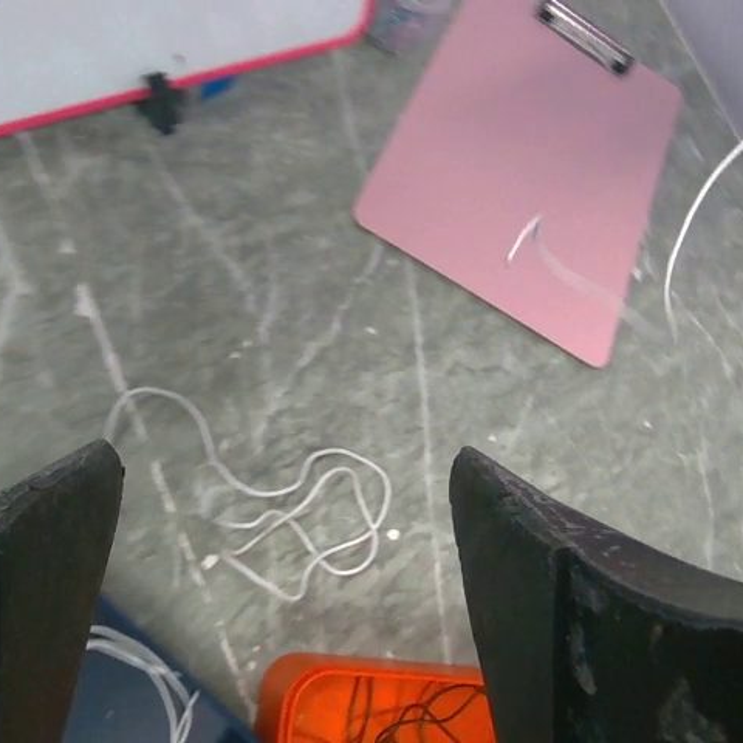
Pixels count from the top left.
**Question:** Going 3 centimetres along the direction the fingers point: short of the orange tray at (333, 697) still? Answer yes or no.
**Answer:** No

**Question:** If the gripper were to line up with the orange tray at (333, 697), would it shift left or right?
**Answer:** right

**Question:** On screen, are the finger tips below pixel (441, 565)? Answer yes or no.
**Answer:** No

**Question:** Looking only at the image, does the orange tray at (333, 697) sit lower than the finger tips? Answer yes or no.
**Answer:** Yes

